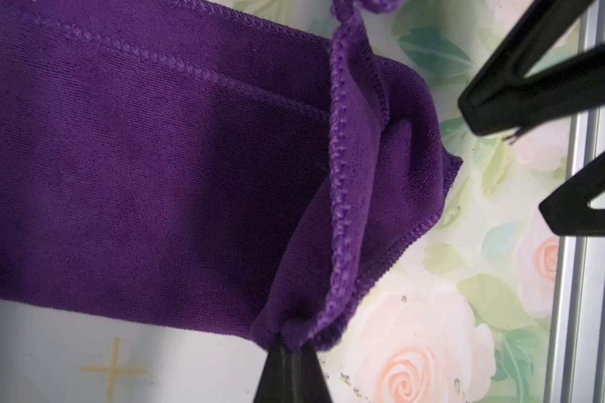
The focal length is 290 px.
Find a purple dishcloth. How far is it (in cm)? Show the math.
Location: (134, 162)
Edge pixels: (163, 325), (225, 8)
Size in pixels = sqrt((225 - 163)^2 + (325 - 8)^2) = 323 px
Real size ≈ 16.2 cm
Distance = focal length * real size / size in pixels = 290 * 16.2 / 323 = 14.5 cm
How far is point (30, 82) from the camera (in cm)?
14.1
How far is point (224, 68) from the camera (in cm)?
15.5
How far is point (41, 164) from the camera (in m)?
0.141
